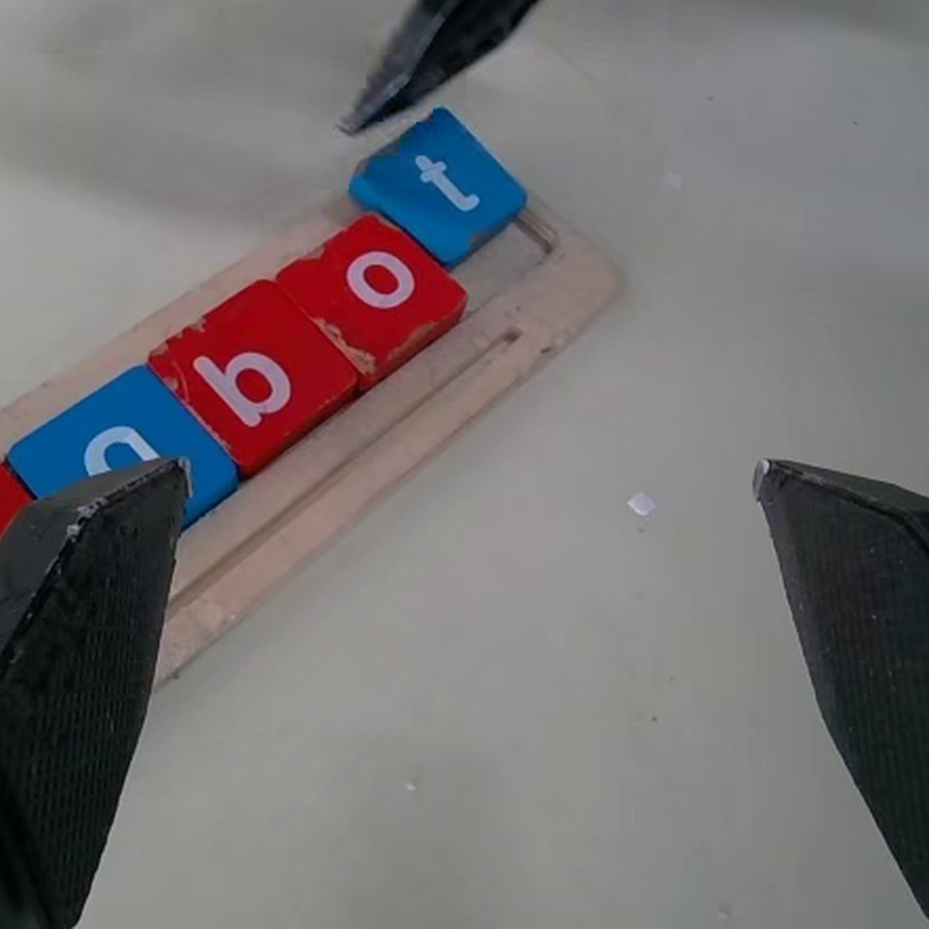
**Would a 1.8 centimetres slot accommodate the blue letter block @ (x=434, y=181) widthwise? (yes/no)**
No.

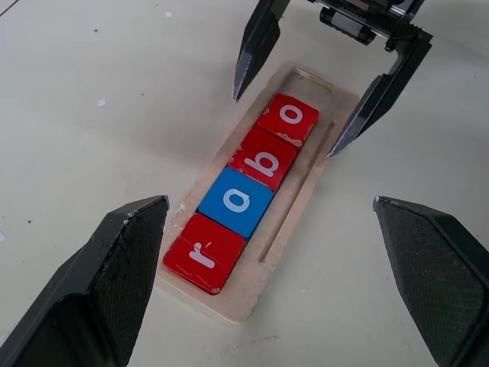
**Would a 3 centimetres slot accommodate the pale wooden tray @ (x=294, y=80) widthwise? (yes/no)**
No.

